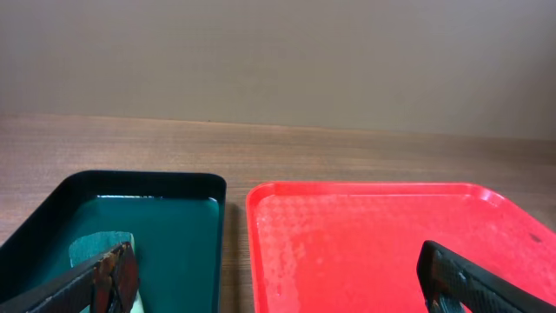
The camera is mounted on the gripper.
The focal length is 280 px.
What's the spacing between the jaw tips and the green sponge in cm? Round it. 24 cm.
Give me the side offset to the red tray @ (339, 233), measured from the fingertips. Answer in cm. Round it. Right: 8 cm.
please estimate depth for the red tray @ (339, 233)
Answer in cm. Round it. 35 cm.
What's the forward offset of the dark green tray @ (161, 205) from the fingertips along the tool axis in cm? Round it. 22 cm.
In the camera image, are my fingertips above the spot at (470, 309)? Yes.
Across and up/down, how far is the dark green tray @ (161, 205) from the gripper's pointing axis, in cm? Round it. Left: 15 cm / down: 14 cm.
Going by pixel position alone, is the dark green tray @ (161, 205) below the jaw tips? No.
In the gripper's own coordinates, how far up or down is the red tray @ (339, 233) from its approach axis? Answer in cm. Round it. Down: 17 cm.
